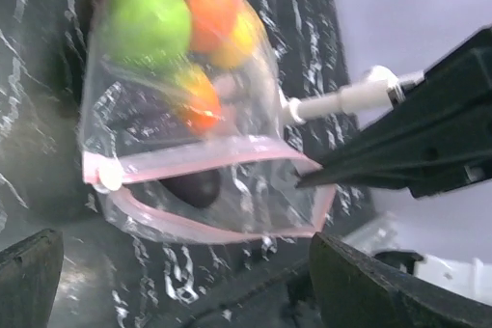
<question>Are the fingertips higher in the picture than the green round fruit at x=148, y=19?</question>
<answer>No</answer>
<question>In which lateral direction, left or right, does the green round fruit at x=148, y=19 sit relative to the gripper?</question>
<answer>Left</answer>
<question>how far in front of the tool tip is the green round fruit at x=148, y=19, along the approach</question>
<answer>Approx. 23 cm</answer>
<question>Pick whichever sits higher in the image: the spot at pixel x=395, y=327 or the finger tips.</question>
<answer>The finger tips</answer>
